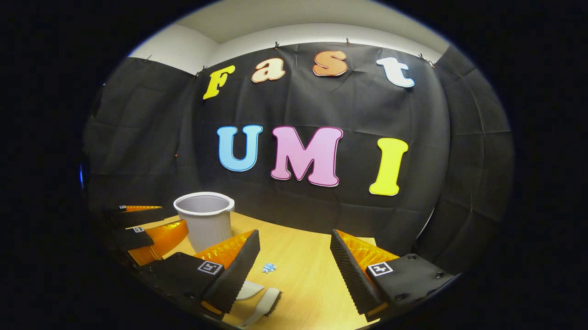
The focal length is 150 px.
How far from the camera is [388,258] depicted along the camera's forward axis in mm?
68

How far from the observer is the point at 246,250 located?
0.314ft

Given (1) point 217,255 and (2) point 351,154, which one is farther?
(2) point 351,154

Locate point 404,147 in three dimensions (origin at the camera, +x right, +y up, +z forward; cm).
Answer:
(46.8, 10.4, 49.9)

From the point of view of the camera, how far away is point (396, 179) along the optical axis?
53.0 centimetres

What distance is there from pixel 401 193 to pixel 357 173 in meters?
0.245

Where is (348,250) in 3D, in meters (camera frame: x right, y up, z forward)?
(0.041, -0.072, 0.091)

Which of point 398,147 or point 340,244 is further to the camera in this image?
point 398,147

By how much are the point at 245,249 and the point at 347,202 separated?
59.2 cm

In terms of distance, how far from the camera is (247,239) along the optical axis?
0.370 ft

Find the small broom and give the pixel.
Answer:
[265, 305]

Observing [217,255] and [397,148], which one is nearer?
[217,255]

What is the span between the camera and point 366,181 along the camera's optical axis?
57.4 centimetres

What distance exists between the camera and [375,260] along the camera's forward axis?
7.1 cm

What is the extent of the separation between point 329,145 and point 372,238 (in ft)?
1.870

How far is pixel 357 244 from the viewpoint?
100mm

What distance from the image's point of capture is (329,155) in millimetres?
606

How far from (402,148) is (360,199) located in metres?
0.319
